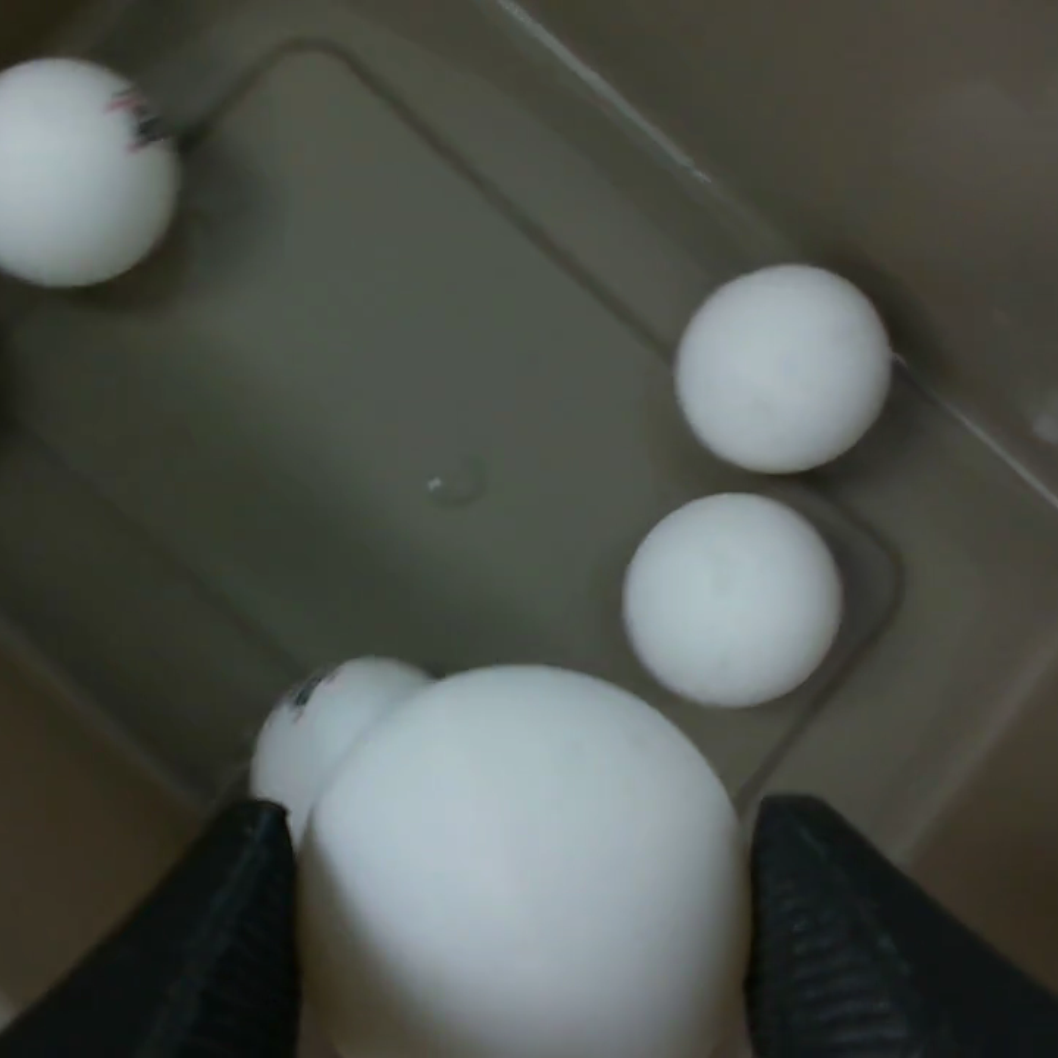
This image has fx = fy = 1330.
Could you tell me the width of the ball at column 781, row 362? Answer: 1.5 inches.
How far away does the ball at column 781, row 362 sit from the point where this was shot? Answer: 9.4 inches.
